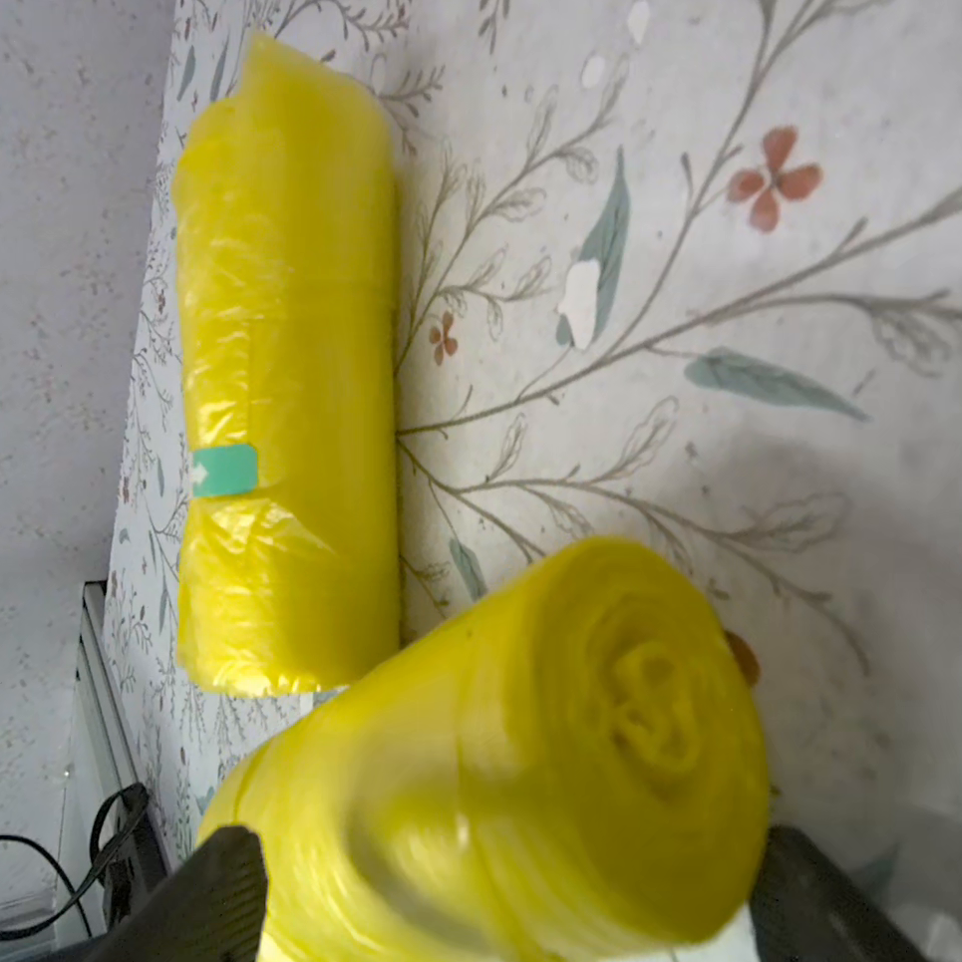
Splitting the photo down the middle, which half would be wrong to throw away if the yellow trash-bag roll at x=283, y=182 is needed, left or right?
left

Because of the yellow trash-bag roll, which side of the frame is the safe lane, right or left?
right

